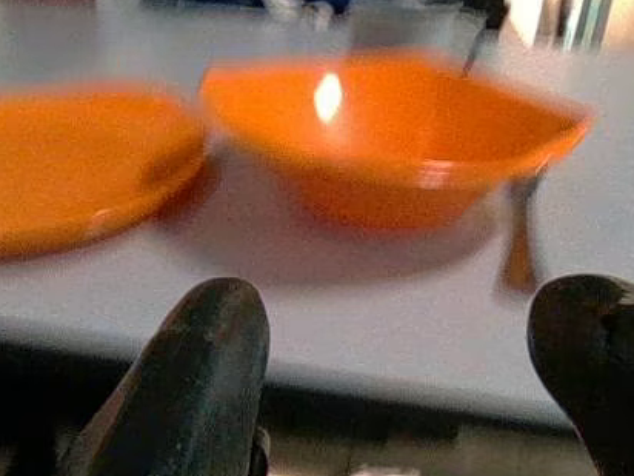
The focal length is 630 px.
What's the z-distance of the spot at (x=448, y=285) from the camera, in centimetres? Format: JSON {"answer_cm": 27.7}
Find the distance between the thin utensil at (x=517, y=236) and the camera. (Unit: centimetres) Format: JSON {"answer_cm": 31.7}
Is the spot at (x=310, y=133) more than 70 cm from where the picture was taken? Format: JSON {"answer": false}
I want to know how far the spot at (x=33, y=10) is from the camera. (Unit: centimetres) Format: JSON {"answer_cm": 81.6}
